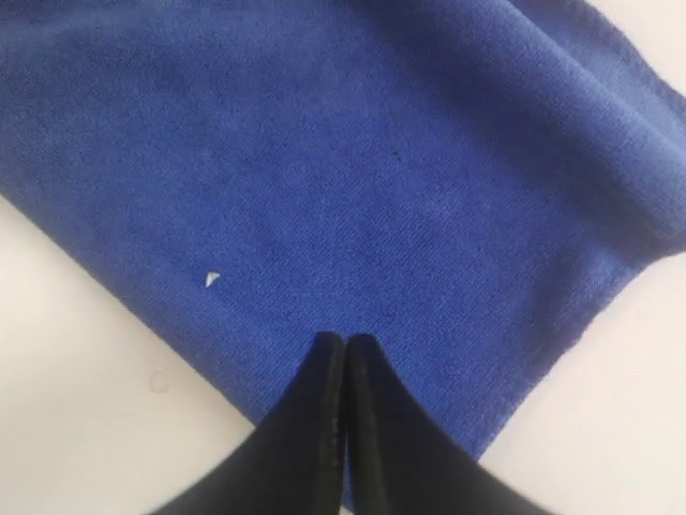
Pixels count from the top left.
> How far is point (352, 216) from me, looking through this camera?
1. 17.6 cm 2. 44.6 cm 3. 28.0 cm 4. 71.0 cm
1
> Can you measure point (625, 396) to point (352, 216)?
1. 10.7 cm 2. 7.5 cm
1
> camera to point (278, 271) distance pls
1. 8.1 cm 2. 17.5 cm
2
> Please give distance of point (580, 98) from point (447, 23).
1. 4.6 cm 2. 7.3 cm
1
> Measure how far point (94, 208) and point (278, 271) are from each other.
1. 6.5 cm 2. 15.6 cm 3. 10.1 cm
1
> Give me the range from the camera to point (447, 23).
1. 28.6 cm 2. 16.4 cm
2
> Report the depth value at point (625, 396).
1. 17.4 cm 2. 30.6 cm
1
